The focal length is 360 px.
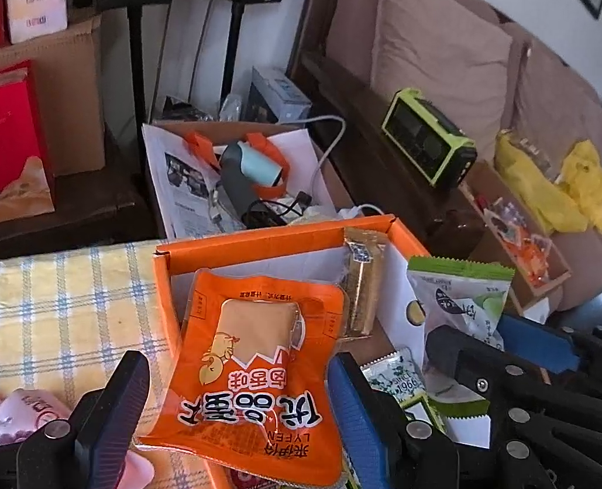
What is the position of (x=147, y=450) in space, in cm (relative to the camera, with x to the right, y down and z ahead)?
(-8.6, 12.1, 17.2)

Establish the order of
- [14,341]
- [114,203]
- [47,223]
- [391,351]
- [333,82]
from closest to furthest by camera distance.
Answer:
[14,341]
[391,351]
[47,223]
[114,203]
[333,82]

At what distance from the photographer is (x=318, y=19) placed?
821 millimetres

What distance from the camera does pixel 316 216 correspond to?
0.65 meters

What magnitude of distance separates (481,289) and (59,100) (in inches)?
22.63

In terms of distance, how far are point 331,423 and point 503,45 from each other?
118.2 centimetres

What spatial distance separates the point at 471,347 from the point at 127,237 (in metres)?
0.57

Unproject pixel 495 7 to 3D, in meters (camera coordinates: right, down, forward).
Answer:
(0.744, -0.842, 0.954)

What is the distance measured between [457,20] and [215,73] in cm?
65.5

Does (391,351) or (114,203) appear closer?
(391,351)

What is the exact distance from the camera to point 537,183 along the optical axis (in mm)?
838

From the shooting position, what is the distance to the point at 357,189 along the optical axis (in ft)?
2.13

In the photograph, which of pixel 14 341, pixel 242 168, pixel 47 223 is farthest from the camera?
pixel 242 168

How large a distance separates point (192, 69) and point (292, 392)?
3.021 feet

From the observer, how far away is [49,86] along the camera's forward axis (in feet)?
1.32

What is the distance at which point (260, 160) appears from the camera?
623mm

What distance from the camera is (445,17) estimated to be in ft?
2.34

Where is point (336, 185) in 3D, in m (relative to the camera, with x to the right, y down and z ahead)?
(0.072, -0.116, 0.707)

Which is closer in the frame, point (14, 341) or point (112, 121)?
point (14, 341)

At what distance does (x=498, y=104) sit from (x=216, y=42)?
79.9cm

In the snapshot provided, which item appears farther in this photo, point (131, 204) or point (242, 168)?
point (242, 168)

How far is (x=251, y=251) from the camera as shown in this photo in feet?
0.70

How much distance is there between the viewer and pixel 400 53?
70.7 cm
